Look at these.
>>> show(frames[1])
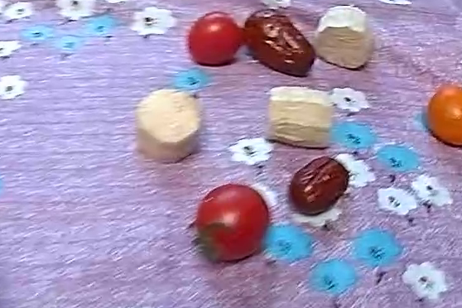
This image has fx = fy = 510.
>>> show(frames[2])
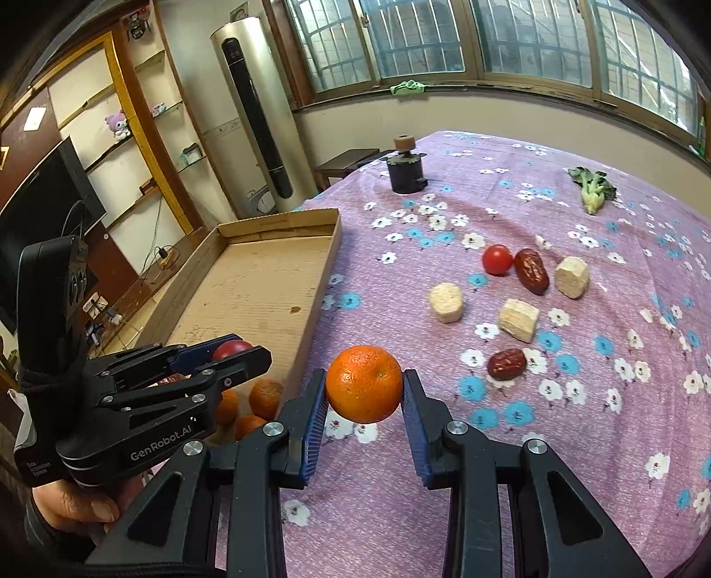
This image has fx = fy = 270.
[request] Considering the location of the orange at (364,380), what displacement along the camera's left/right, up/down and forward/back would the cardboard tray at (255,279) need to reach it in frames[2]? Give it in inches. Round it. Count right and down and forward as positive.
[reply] [5, 2, -9]
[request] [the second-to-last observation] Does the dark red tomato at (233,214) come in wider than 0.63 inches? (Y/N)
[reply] Y.
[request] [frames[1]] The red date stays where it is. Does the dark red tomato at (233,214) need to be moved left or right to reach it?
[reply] right
